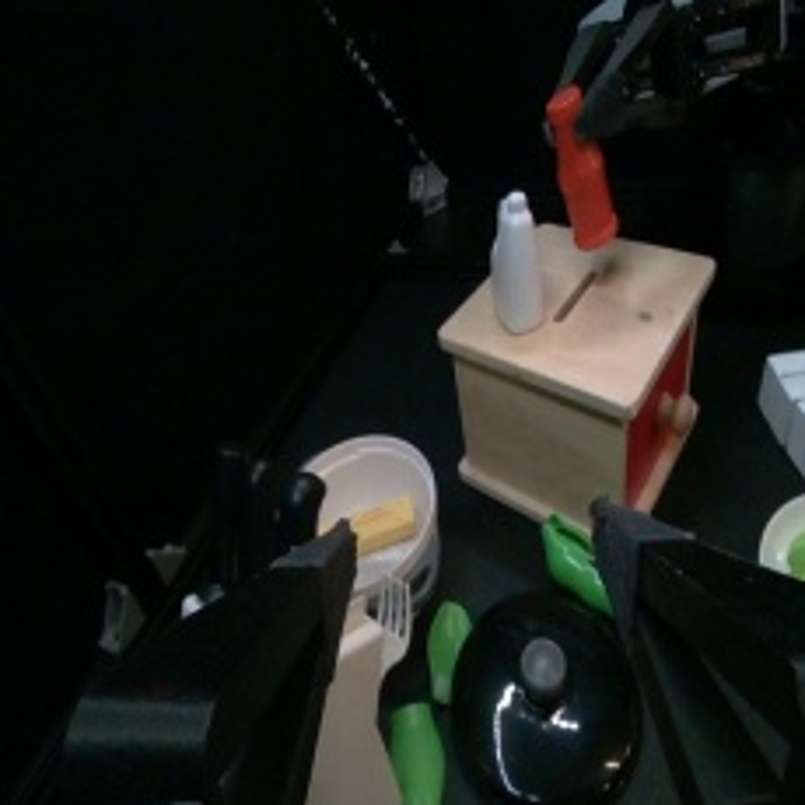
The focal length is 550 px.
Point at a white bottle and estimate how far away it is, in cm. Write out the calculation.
Location: (519, 292)
Opposite edges: (491, 262), (537, 262)
Apparent size = 537 − 491 = 46 px
Real size ≈ 2.9 cm
Distance from the camera = focal length × real size / apparent size = 550 × 2.9 / 46 = 34.7 cm
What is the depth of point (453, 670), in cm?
34.8
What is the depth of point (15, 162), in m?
0.300
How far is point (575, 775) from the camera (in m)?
0.297
